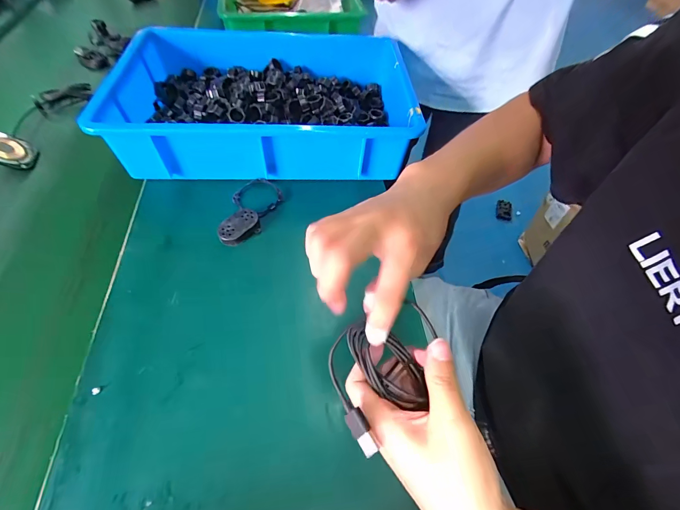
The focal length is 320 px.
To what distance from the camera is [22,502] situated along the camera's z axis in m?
0.280

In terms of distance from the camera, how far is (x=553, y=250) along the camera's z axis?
12.68 inches

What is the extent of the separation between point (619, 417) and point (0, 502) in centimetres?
52.6

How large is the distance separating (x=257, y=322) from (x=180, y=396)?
9.8 cm

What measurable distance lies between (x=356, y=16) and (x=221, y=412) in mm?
707

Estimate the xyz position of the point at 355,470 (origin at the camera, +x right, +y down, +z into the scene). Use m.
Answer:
(0.014, 0.191, 0.284)

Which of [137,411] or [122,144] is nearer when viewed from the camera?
[137,411]

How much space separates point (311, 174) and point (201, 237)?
172 mm

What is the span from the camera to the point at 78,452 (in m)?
0.265

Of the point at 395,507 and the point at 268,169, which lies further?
the point at 268,169

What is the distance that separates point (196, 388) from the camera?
304 millimetres

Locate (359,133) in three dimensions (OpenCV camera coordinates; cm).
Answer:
(2.4, -14.8, 39.1)

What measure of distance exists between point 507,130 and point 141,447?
1.435 feet

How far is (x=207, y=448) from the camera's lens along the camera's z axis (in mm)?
279

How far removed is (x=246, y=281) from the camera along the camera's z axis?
1.234 feet

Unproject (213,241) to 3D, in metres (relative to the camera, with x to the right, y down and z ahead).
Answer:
(-0.162, -0.017, 0.408)

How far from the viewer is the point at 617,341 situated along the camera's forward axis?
0.264 meters

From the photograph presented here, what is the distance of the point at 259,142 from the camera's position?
0.399m

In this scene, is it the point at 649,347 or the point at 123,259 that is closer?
the point at 649,347

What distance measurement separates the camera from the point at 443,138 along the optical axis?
62.2cm

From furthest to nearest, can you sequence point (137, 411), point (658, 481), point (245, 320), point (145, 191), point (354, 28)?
1. point (354, 28)
2. point (145, 191)
3. point (245, 320)
4. point (137, 411)
5. point (658, 481)

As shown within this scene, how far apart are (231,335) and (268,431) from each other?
0.331 feet

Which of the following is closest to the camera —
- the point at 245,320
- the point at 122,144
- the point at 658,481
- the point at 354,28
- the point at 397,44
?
the point at 658,481
